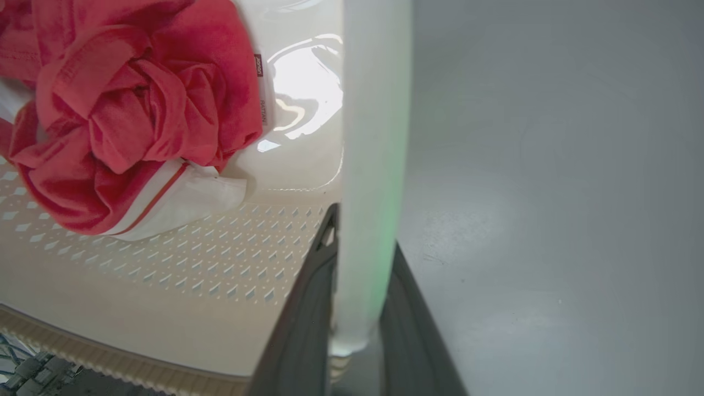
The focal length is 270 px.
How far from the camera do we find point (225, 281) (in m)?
0.181

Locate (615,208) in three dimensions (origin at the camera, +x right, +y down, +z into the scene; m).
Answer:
(0.242, 0.012, 0.238)

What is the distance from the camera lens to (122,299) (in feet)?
0.544

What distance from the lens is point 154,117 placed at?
177 mm

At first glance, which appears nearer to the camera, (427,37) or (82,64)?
(82,64)

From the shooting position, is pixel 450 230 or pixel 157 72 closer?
pixel 157 72

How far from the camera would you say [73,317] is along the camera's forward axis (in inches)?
5.98

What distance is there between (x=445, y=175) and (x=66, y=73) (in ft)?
0.930

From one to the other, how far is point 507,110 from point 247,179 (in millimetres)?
237

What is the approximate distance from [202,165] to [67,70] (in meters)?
0.097

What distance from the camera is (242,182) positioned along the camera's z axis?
24.6 cm

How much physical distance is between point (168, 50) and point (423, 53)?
0.192 m

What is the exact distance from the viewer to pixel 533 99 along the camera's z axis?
0.219 metres

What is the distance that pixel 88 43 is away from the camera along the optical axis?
158 millimetres

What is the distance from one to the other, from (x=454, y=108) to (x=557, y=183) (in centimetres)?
11.7

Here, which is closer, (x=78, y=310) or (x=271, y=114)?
(x=78, y=310)

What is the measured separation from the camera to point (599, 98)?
0.685ft

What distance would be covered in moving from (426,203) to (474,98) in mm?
105

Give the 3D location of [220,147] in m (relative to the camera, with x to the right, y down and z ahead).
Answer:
(-0.105, -0.038, 0.219)

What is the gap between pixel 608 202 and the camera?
237 millimetres

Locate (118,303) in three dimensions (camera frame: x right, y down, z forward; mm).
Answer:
(-144, 67, 164)
